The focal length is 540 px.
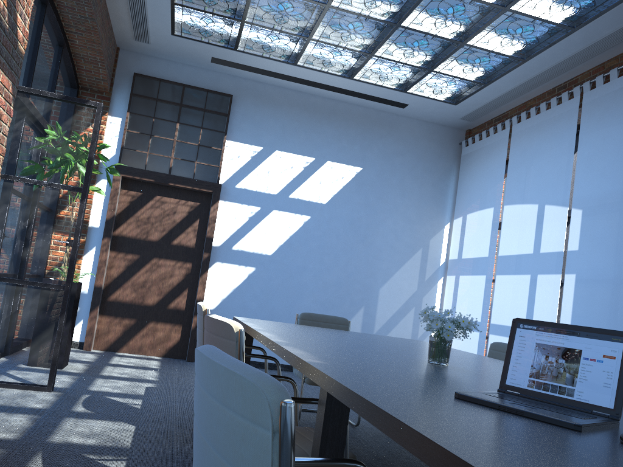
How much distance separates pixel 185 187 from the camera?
727 cm

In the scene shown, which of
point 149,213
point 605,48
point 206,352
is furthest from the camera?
point 149,213

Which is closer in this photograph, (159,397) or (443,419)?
(443,419)

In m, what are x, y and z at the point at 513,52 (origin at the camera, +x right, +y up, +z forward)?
(2.20, 2.21, 5.88)

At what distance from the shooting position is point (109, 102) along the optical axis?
23.3ft

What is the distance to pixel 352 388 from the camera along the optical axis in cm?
159

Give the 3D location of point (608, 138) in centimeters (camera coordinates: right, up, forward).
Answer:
(297, 117, 540)

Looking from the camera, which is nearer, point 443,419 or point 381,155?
point 443,419

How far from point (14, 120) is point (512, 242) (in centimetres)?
550

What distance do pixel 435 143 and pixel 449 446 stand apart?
774 centimetres

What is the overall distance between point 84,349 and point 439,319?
5.41m

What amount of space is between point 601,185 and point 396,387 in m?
4.62

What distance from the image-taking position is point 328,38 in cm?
614

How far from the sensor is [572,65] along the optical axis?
5.91 m

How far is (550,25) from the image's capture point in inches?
207

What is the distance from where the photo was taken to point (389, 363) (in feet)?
8.14

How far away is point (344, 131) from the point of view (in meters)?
7.96

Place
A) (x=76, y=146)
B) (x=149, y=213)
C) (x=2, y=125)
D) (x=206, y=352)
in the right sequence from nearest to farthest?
(x=206, y=352)
(x=2, y=125)
(x=76, y=146)
(x=149, y=213)

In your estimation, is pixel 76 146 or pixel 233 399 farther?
pixel 76 146

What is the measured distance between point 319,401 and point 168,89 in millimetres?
6222

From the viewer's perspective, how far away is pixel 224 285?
24.4ft

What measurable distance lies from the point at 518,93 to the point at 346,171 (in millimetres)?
2521

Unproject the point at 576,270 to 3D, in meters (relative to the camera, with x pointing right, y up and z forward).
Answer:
(2.72, -0.16, 5.53)
